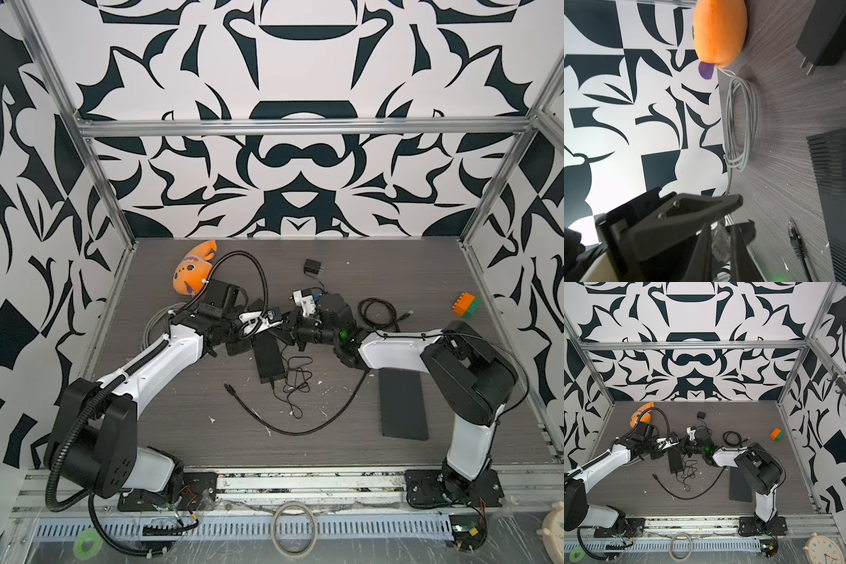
### Would you say point 647,77 or point 820,271 is farther from the camera?
The farther one is point 647,77.

### Would you say point 775,243 or point 683,100 is farther from the camera?
The farther one is point 683,100.

### Would you say point 604,83 or point 845,211 is farther from the camera?
The farther one is point 604,83.

### Find the real distance, not the image one, between point 775,243 and point 820,271. Give it in mm.
I'd say 109 mm.

### distance camera point 608,197
Give it in mm.
Point 608,197 sits about 581 mm away.

### How far from point 604,83 is point 647,77? Give it in mm.
I get 130 mm.

